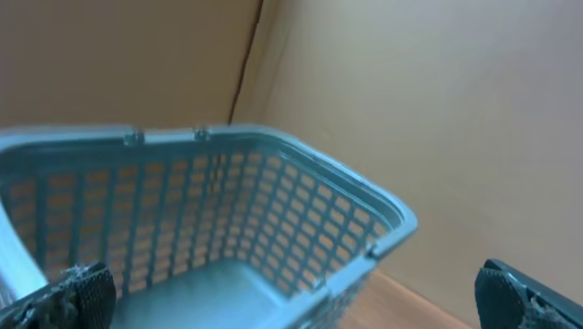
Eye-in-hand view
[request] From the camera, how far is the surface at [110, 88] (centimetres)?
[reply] Roughly 57.8 cm from the viewpoint.
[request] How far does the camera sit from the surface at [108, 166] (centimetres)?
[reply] About 40.6 cm from the camera.
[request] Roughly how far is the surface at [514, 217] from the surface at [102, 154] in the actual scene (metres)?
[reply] Estimated: 0.700 m.
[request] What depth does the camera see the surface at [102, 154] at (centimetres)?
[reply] I'd estimate 39.5 cm.
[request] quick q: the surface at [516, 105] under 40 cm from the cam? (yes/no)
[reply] no
